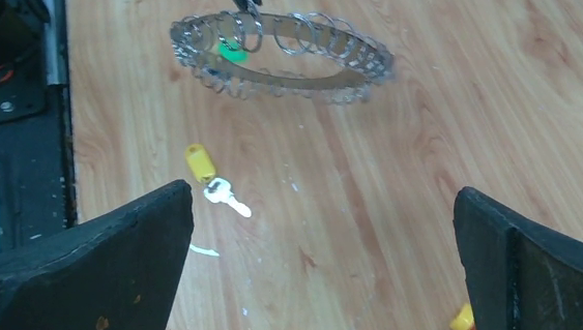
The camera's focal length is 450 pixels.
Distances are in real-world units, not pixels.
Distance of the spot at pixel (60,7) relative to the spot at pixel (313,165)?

39.4 centimetres

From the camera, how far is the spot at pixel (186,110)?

50.4 centimetres

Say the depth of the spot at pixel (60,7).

58.7 centimetres

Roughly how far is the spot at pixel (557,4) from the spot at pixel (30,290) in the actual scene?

63.8 centimetres

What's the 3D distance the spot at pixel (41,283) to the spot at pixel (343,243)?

36.7 centimetres

